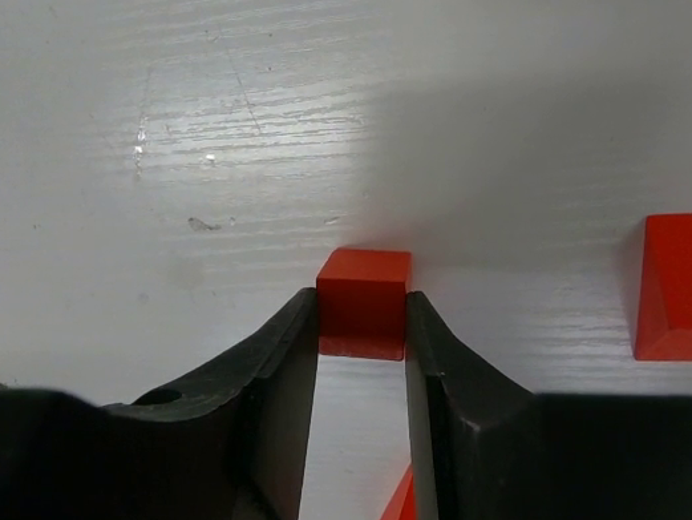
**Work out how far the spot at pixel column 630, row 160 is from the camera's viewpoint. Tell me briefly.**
It's about 14.1 centimetres away.

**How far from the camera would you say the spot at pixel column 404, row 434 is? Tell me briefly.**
I'd estimate 18.7 centimetres.

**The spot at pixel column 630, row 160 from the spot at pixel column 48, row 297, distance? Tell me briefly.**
I get 19.8 centimetres.

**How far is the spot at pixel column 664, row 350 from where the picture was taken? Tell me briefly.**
Somewhere near 14.8 centimetres.

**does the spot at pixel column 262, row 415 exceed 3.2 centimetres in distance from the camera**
Yes

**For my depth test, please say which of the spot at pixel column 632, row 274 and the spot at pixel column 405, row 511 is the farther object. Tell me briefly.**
Looks like the spot at pixel column 405, row 511.

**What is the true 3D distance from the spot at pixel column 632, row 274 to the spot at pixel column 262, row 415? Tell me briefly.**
About 12.5 centimetres.

